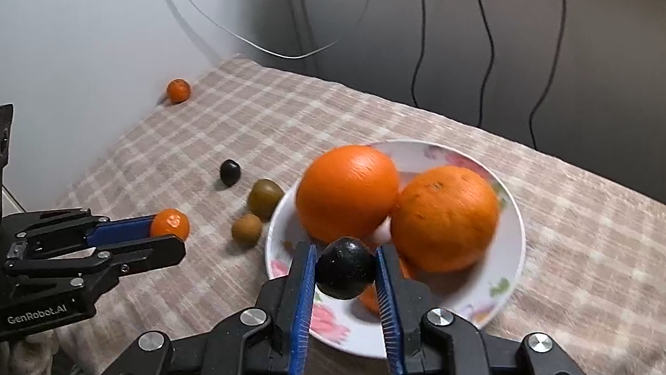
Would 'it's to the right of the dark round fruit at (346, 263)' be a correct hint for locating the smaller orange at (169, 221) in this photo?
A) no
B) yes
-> A
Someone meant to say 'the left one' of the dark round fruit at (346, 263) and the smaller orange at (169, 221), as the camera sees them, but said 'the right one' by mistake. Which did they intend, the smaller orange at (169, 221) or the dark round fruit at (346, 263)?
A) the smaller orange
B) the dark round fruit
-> A
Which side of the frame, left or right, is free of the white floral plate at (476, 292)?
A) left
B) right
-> A
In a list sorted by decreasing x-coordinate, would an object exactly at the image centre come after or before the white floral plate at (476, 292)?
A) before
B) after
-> B
